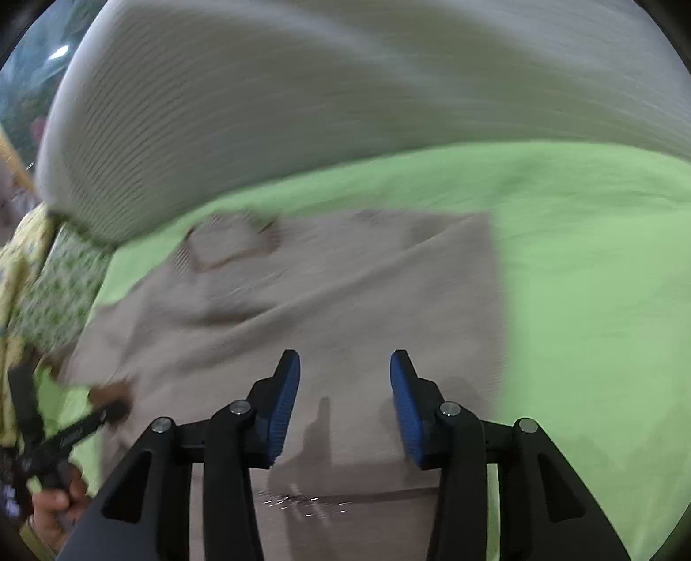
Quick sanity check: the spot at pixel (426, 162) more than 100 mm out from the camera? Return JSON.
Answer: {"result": true}
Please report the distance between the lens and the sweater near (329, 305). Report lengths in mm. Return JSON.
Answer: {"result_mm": 207}
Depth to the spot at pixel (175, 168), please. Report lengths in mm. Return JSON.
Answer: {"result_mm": 273}
